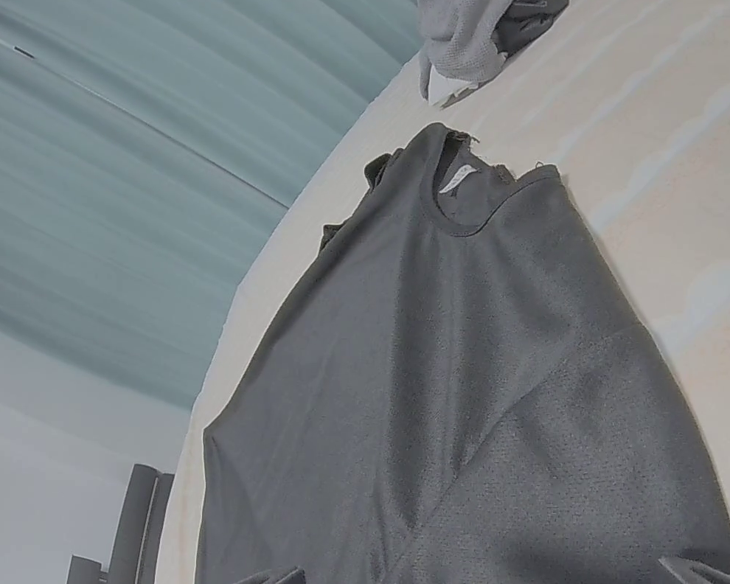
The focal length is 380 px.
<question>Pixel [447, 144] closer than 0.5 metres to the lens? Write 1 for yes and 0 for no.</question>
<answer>1</answer>
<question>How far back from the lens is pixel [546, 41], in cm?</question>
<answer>The depth is 35.4 centimetres.</answer>
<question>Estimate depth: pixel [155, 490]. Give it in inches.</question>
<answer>It's about 79.3 inches away.</answer>
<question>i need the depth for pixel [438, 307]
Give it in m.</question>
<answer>That's 0.233 metres.</answer>
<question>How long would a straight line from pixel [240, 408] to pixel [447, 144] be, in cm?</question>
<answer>approx 44.9 centimetres</answer>
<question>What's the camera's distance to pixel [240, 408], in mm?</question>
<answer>555 millimetres from the camera.</answer>
